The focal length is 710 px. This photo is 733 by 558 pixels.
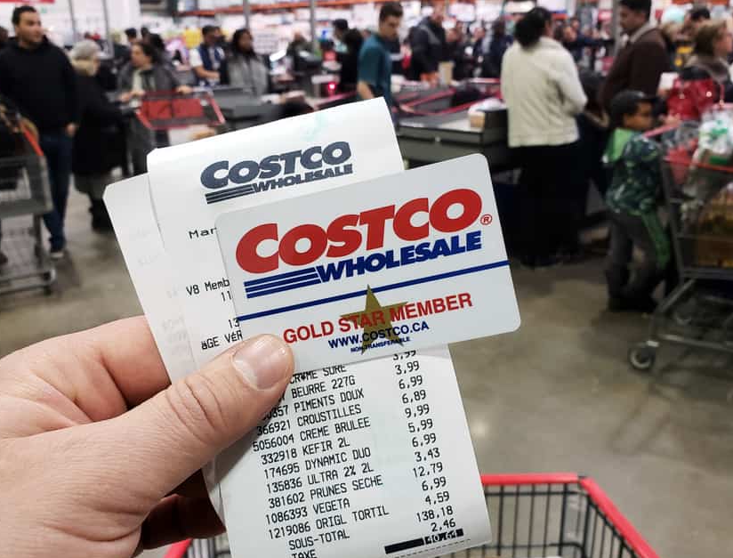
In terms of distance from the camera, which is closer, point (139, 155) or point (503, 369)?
point (503, 369)

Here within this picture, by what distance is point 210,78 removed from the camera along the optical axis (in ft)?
28.2

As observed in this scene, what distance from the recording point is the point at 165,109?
18.7 ft

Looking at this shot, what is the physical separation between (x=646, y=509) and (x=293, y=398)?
2079mm

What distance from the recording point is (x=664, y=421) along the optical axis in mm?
2942

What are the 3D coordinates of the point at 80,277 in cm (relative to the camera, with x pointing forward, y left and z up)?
(486, 196, 1)

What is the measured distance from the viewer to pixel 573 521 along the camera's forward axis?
2.23 meters

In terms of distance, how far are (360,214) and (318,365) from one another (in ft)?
0.51

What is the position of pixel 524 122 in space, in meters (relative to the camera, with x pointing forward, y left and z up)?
(4.45, -0.98, 0.97)

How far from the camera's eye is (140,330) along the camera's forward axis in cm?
89

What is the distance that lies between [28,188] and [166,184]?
4321mm

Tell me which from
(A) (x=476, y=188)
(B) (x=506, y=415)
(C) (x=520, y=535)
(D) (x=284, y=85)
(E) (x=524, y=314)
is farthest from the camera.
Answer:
(D) (x=284, y=85)

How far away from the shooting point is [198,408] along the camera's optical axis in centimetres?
67

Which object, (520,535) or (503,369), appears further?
(503,369)

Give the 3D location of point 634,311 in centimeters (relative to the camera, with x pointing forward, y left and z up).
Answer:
(407, -153, -19)

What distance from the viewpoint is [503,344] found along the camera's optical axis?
3685 millimetres

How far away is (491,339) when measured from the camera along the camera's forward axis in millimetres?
3810

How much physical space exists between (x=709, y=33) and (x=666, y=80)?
373mm

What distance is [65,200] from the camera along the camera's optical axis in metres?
5.25

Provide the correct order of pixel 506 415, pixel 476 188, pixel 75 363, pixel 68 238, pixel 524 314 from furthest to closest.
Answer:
pixel 68 238 > pixel 524 314 > pixel 506 415 > pixel 75 363 > pixel 476 188

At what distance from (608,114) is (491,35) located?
4680 millimetres

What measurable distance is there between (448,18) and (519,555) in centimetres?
1017
